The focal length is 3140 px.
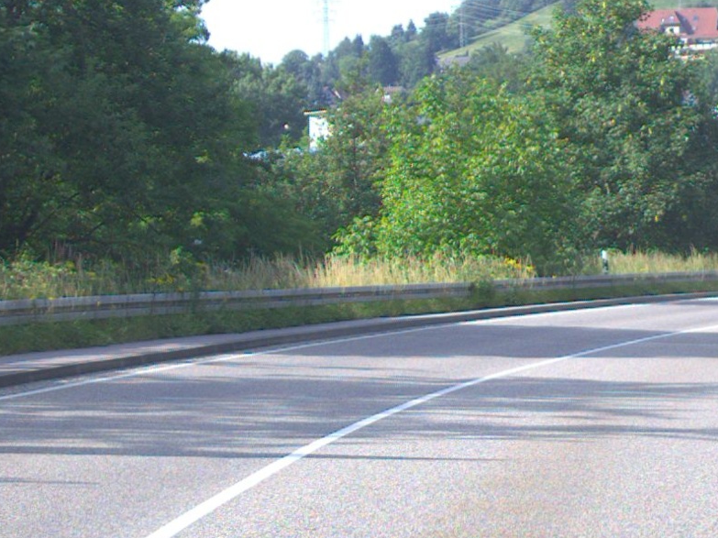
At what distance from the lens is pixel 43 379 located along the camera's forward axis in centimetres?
3240

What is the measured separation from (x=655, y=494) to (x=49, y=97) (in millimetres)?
27529

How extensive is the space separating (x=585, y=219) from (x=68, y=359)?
41133 mm

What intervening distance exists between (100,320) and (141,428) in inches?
614

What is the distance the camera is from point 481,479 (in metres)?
21.1

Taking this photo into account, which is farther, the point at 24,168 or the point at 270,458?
the point at 24,168

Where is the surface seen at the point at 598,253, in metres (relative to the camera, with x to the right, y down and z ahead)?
(5.74, -0.37, 75.28)

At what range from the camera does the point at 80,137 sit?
156 feet

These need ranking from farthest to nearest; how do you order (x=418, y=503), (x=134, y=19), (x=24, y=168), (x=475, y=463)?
(x=134, y=19) → (x=24, y=168) → (x=475, y=463) → (x=418, y=503)

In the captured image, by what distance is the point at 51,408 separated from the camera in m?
27.9

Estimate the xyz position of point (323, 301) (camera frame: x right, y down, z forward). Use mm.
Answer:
(-610, 552, 53109)

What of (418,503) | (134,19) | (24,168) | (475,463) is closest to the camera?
(418,503)

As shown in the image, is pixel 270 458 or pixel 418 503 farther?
pixel 270 458

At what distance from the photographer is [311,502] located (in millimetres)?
18918

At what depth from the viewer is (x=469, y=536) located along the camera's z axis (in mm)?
16942

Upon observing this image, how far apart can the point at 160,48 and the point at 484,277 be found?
56.4 feet

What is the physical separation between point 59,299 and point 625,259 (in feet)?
133

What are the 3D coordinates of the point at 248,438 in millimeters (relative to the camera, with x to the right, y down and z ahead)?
(-871, 1325, 24771)

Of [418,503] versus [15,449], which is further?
[15,449]

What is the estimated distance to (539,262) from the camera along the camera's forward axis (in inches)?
2740

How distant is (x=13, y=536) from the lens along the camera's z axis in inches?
651

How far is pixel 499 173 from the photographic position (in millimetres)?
72804

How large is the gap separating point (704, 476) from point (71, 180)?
28.9 metres
